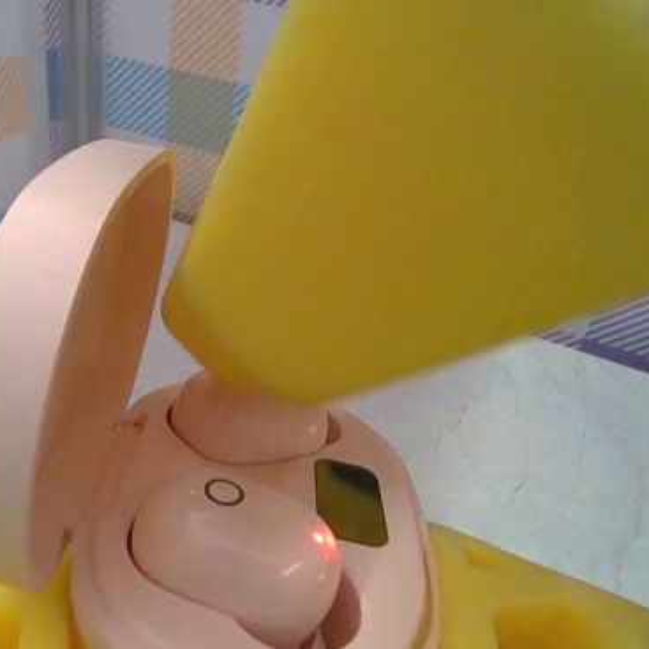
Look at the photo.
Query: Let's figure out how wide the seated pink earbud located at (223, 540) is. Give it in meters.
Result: About 0.013 m.
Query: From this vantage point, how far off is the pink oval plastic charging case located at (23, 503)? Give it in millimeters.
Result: It's 52 mm away.
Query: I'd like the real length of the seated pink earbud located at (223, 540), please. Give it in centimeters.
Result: I'd say 2.0 cm.
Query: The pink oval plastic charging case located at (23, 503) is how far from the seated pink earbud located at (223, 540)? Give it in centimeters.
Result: They're about 2.0 cm apart.
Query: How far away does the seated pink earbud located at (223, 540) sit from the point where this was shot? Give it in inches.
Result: I'd estimate 2.5 in.
